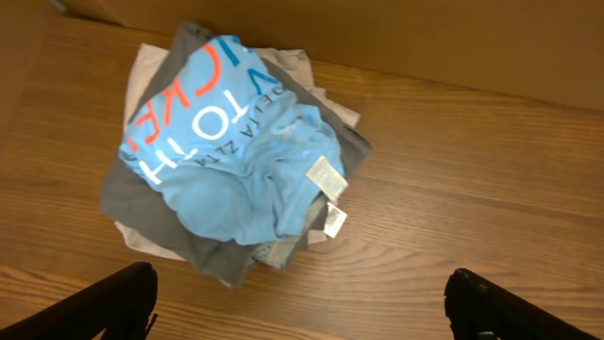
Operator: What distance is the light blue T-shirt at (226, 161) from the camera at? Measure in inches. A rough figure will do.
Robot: 13
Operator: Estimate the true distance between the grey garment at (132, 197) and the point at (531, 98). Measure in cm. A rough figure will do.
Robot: 56
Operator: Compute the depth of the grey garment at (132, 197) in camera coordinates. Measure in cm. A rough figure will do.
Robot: 34
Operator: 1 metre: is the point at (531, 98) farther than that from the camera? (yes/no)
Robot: no
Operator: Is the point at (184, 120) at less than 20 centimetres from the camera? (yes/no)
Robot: no
